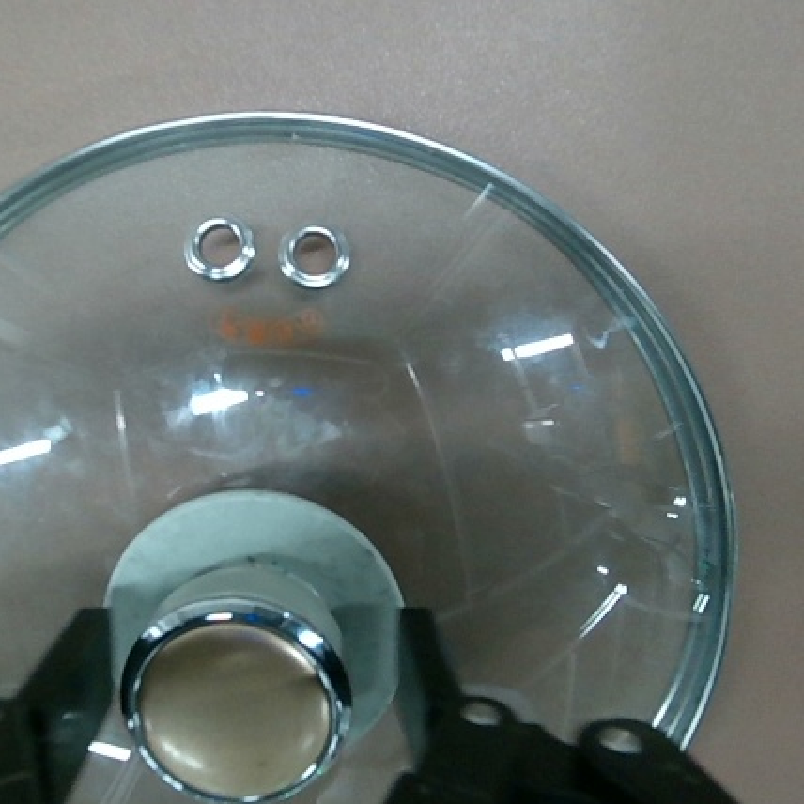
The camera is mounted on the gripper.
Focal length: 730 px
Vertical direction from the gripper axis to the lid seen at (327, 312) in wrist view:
up
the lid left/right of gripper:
right
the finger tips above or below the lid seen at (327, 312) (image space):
below
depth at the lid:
18 cm
